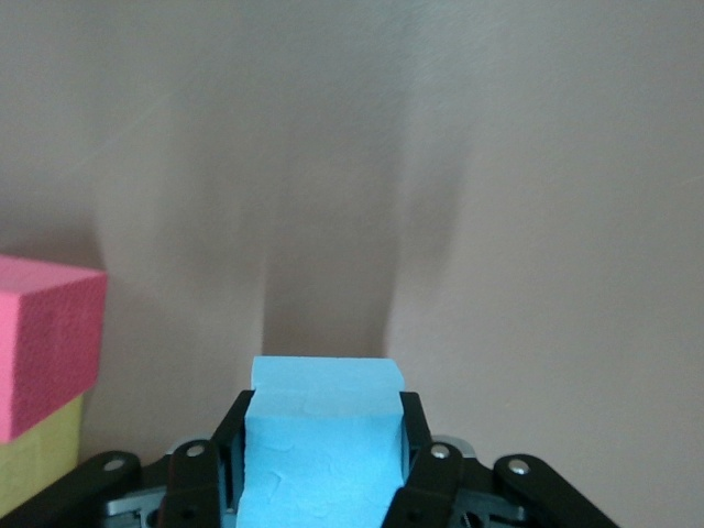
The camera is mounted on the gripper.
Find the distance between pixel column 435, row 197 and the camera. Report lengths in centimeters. 21.2 centimeters.
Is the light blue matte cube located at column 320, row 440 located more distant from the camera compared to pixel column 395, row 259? No.
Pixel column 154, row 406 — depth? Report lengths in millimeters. 224 millimeters.
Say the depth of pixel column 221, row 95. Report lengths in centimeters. 20.4 centimeters.
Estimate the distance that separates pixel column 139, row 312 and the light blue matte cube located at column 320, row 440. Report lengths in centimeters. 13.7 centimeters.
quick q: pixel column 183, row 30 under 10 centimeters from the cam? No.
